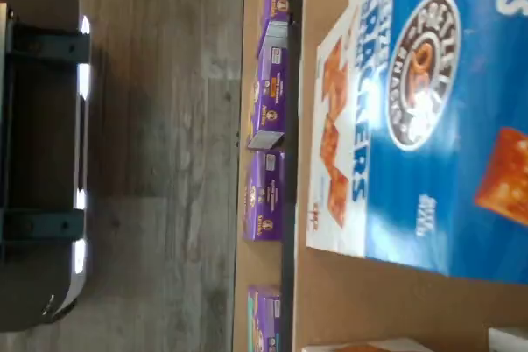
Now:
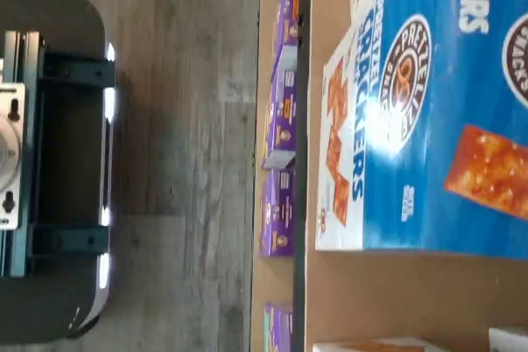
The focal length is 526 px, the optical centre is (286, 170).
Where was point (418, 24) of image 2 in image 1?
[440, 2]
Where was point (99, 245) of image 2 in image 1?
[74, 230]
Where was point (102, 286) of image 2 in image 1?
[77, 272]
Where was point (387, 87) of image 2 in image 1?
[398, 75]
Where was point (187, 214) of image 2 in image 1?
[168, 195]
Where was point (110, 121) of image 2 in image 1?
[85, 98]
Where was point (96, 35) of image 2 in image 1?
[69, 6]
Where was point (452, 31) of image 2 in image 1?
[486, 12]
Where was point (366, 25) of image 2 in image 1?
[371, 2]
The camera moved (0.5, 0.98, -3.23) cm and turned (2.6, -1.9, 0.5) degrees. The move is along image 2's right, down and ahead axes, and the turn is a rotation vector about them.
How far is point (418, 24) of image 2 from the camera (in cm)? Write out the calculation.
Match in image 1: (440, 2)
Lens distortion: small
Corrected for the turn = (440, 2) rotated by (-2.6, 1.9, -0.5) degrees = (456, 25)
Parallax in x = 456 - 418 = 38 px
Pixels from centre = 456 - 286 = 170 px
Depth = (focal length * move right - pixels from centre * move ahead) / parallax = (526 * 0.5 - 170 * (-3.23)) / 38 = (263 - (-549.1)) / 38 = 812.1 / 38 = 21.4 cm
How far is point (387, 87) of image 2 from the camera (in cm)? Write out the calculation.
Match in image 1: (398, 75)
Lens distortion: small
Corrected for the turn = (398, 75) rotated by (-2.6, 1.9, -0.5) degrees = (415, 98)
Parallax in x = 415 - 387 = 28 px
Pixels from centre = 415 - 286 = 129 px
Depth = (focal length * move right - pixels from centre * move ahead) / parallax = (526 * 0.5 - 129 * (-3.23)) / 28 = (263 - (-416.67)) / 28 = 679.67 / 28 = 24.3 cm
